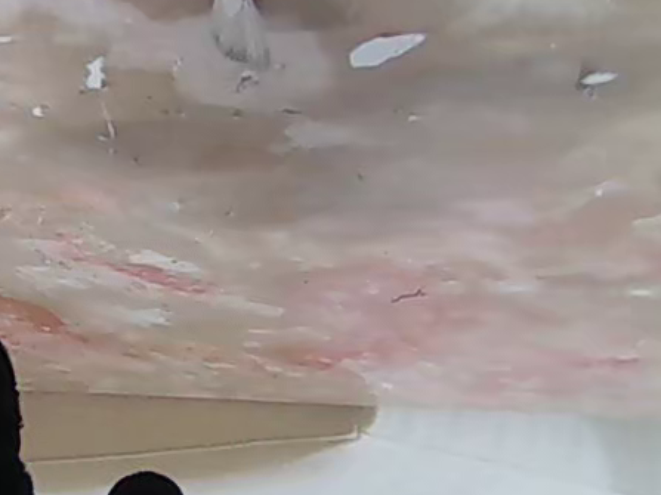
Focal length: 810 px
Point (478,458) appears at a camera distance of 54 centimeters.
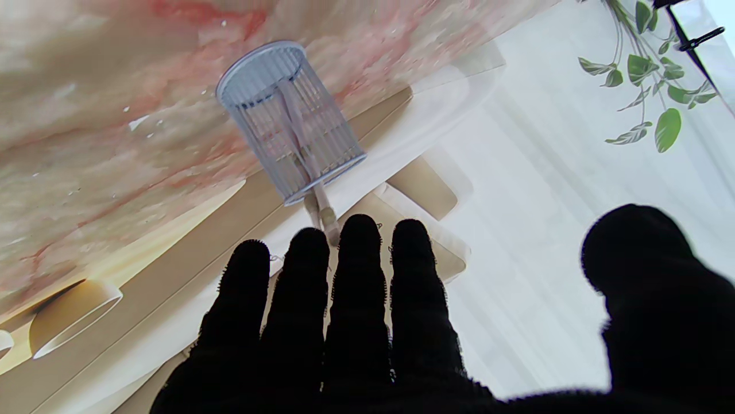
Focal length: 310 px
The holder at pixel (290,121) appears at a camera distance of 26 centimeters.
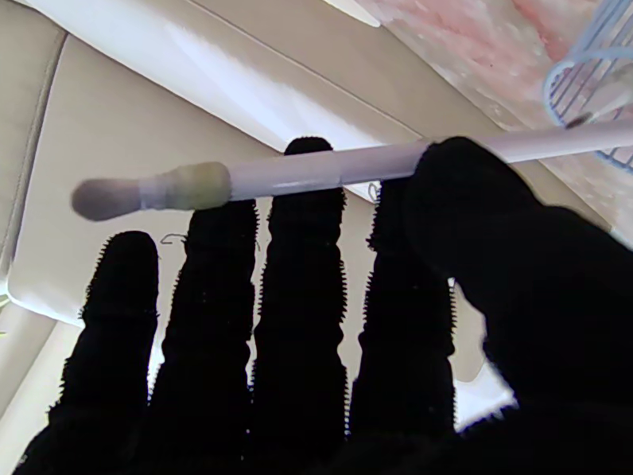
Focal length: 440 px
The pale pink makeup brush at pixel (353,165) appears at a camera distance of 10 centimeters.
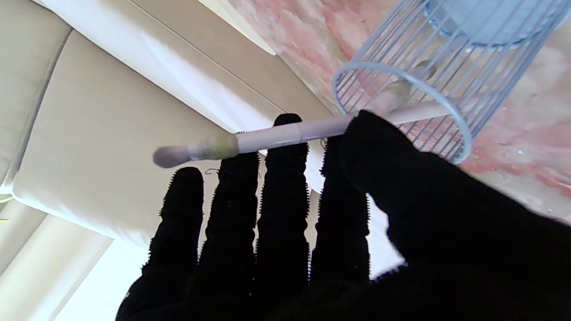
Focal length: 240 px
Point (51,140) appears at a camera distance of 32 centimeters.
